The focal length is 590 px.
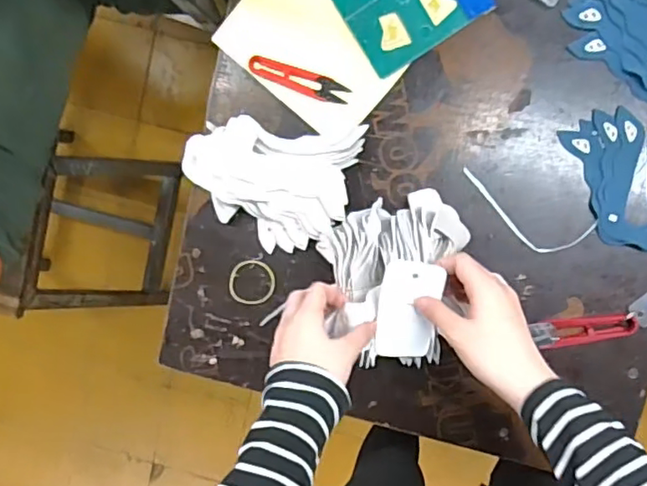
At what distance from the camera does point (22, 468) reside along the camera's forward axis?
1437mm

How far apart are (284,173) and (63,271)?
3.417 ft

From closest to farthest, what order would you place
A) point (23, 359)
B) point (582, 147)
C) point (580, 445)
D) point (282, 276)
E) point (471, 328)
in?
point (580, 445) → point (471, 328) → point (582, 147) → point (282, 276) → point (23, 359)

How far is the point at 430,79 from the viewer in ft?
1.890

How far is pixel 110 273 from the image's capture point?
4.708 feet

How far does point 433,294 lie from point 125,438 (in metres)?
1.150

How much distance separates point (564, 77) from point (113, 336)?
118.5 cm

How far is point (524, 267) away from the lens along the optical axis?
563 mm

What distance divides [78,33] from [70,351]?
849 mm

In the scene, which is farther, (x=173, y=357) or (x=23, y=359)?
(x=23, y=359)

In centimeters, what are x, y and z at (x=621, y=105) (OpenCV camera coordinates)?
(28.4, -13.1, 54.3)

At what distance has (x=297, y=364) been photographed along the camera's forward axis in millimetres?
455

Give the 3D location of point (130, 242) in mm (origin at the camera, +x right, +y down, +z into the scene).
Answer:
(-433, 5, 1420)

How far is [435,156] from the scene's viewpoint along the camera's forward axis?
1.902 ft

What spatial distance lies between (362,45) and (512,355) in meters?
0.327

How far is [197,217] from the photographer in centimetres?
61.9

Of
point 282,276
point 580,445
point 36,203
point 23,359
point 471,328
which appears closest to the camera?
point 580,445

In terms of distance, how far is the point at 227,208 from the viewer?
1.990 ft

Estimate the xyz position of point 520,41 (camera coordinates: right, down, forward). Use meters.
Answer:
(0.188, -0.190, 0.558)

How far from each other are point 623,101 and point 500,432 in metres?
0.346

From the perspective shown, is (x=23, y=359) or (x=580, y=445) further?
(x=23, y=359)

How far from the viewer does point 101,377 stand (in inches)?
56.23

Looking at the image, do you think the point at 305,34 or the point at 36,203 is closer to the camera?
the point at 305,34
